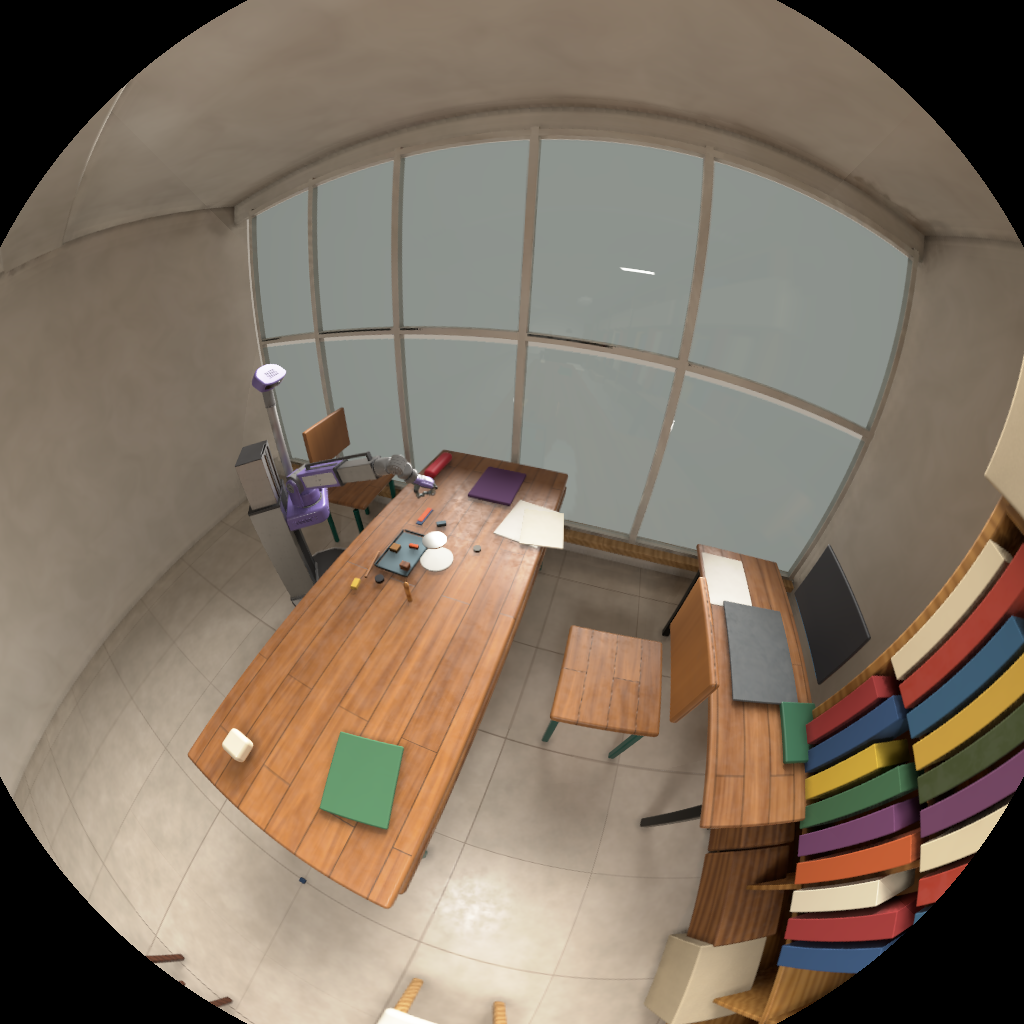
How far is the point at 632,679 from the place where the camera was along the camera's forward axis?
1.31m

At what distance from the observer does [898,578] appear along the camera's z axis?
1.00 metres

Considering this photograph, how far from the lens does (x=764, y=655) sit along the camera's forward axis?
3.574 feet

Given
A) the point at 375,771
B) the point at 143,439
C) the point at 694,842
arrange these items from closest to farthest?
the point at 375,771 < the point at 694,842 < the point at 143,439

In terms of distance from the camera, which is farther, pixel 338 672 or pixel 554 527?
pixel 554 527

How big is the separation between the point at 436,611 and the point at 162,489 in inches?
113.86

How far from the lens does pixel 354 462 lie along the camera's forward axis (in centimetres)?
139.0

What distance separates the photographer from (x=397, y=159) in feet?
4.03

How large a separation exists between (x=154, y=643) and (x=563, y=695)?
2950 mm

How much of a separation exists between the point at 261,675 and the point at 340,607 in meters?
0.43

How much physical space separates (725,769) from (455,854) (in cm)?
120.0

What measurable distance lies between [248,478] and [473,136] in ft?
7.13

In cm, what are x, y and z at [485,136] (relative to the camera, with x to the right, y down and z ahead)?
(-14.3, -203.0, 107.9)

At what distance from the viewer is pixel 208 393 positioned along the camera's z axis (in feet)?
7.17

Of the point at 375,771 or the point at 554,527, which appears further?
the point at 554,527

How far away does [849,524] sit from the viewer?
5.100 ft

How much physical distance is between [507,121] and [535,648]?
10.128 feet

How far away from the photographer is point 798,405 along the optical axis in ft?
4.73

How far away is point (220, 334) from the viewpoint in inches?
82.11

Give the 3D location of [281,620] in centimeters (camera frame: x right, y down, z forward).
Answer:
(-156.6, 73.7, 192.2)

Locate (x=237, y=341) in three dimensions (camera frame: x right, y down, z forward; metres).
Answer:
(-2.621, -1.628, 2.301)

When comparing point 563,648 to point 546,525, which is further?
point 563,648

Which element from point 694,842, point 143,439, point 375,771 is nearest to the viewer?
point 375,771
